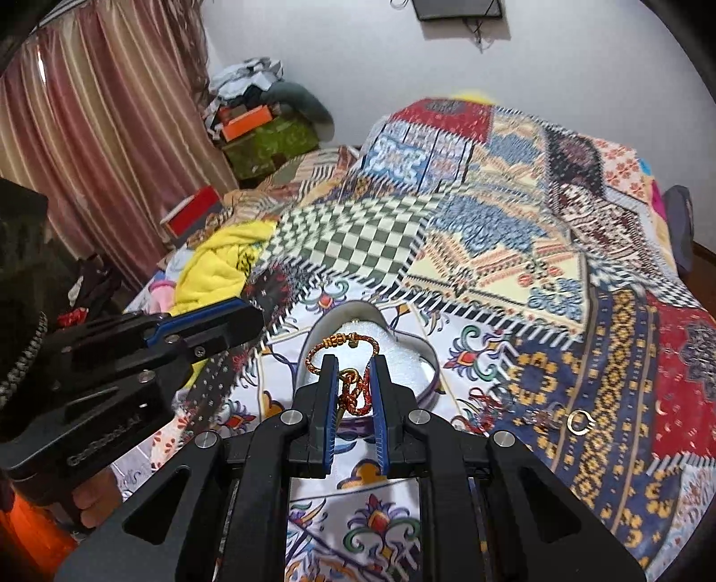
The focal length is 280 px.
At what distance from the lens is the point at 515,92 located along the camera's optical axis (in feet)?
2.737

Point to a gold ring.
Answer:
(580, 422)

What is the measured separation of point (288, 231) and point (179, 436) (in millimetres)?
361

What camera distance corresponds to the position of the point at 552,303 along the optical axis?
0.178 metres

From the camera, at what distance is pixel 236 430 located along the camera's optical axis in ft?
0.631

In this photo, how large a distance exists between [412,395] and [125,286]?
185.4 cm

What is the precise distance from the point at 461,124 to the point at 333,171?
1.733 feet

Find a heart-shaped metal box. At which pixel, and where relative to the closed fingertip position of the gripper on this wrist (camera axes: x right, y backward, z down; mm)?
[430, 358], offset (52, -45, 5)

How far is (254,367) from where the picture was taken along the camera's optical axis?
0.232m

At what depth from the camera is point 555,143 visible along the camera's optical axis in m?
0.419

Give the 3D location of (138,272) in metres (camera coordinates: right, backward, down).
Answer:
(-1.292, -1.328, -0.145)

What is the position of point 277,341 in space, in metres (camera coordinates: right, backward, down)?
(-0.066, -0.247, 0.042)

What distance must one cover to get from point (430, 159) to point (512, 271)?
409 millimetres

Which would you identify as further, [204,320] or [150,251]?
[150,251]

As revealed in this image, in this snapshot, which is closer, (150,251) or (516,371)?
(516,371)

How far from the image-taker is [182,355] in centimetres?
9.2

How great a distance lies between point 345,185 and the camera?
508 millimetres

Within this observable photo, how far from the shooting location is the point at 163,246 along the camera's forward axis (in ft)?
4.747

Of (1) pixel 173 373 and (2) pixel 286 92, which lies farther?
(2) pixel 286 92
